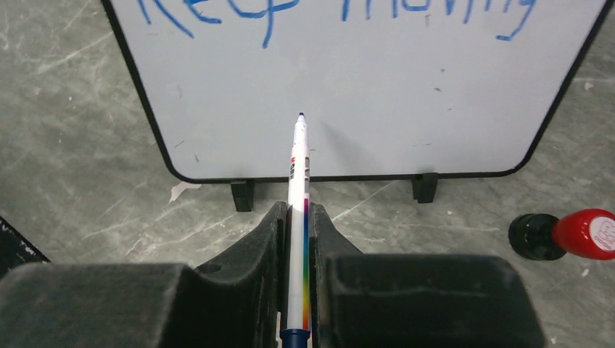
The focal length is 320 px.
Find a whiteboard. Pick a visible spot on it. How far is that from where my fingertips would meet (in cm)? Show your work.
Where the fingertips would meet: pixel (301, 212), depth ≈ 14.9 cm
Whiteboard: pixel (423, 80), depth ≈ 21.0 cm
Forward = object depth − fingertip depth = 21.0 − 14.9 = 6.1 cm
Right of the fingertips ≈ 8.0 cm
Down from the fingertips ≈ -8.0 cm
Total distance = √(forward² + right² + down²) = √(6.1² + 8.0² + (-8.0)²) = 12.9 cm
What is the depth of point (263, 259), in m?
0.083
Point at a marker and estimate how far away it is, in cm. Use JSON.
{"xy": [295, 312], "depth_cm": 9.9}
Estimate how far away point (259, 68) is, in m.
0.204
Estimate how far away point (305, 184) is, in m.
0.145
